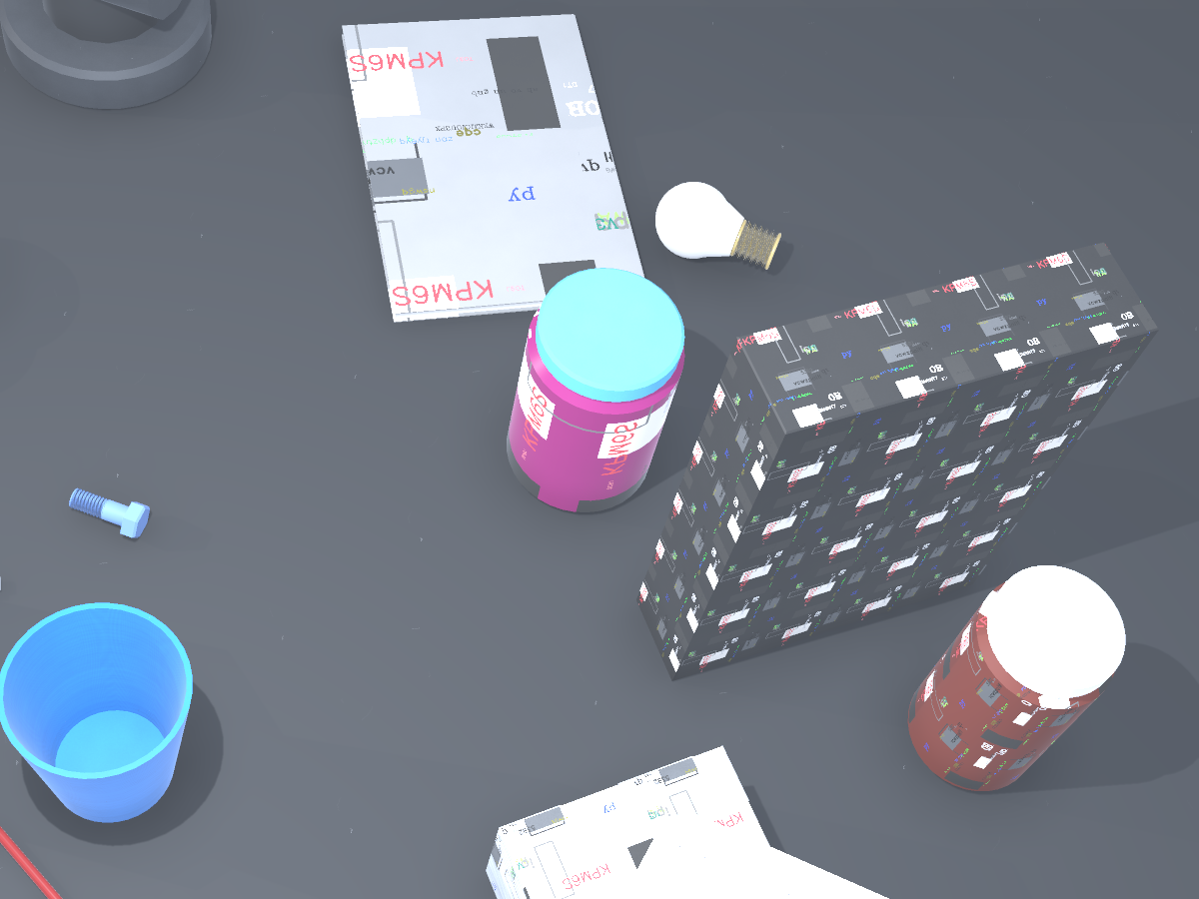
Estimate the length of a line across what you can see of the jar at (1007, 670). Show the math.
True size ≈ 7.3 cm
Endpoints: (964, 628), (1066, 729)
Size in the image = √((1066 − 964)² + (729 − 628)²) = 144 px
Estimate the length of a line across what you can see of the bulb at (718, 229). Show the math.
True size ≈ 8.0 cm
Endpoints: (658, 205), (774, 252)
Size in the image = √((774 − 658)² + (252 − 205)²) = 125 px
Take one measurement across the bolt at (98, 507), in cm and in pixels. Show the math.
True size ≈ 4.6 cm
Endpoints: (70, 498), (146, 523)
Size in the image = √((146 − 70)² + (523 − 498)²) = 80 px
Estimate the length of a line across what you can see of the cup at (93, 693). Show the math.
True size ≈ 10.5 cm
Endpoints: (66, 806), (115, 604)
Size in the image = √((115 − 66)² + (806 − 604)²) = 208 px
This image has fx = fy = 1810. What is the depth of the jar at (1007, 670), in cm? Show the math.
Distance from the camera = focal length × true size ÷ size in the image = 1810 × 7.3 ÷ 144 = 91.8 cm
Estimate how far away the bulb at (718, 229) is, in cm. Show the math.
Distance from the camera = focal length × true size ÷ size in the image = 1810 × 8.0 ÷ 125 = 115.8 cm
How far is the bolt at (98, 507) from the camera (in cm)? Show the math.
Distance from the camera = focal length × true size ÷ size in the image = 1810 × 4.6 ÷ 80 = 104.1 cm
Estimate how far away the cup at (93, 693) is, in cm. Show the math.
Distance from the camera = focal length × true size ÷ size in the image = 1810 × 10.5 ÷ 208 = 91.4 cm
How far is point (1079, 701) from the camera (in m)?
0.910
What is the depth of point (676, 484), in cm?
109.0
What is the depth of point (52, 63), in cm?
113.9
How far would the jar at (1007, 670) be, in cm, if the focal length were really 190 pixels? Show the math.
Distance from the camera = focal length × true size ÷ size in the image = 190 × 7.3 ÷ 144 = 9.6 cm
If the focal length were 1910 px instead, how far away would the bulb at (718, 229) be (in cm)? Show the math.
Distance from the camera = focal length × true size ÷ size in the image = 1910 × 8.0 ÷ 125 = 122.2 cm
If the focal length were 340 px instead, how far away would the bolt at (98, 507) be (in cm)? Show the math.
Distance from the camera = focal length × true size ÷ size in the image = 340 × 4.6 ÷ 80 = 19.5 cm
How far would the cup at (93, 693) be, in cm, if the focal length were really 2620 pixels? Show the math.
Distance from the camera = focal length × true size ÷ size in the image = 2620 × 10.5 ÷ 208 = 132.3 cm
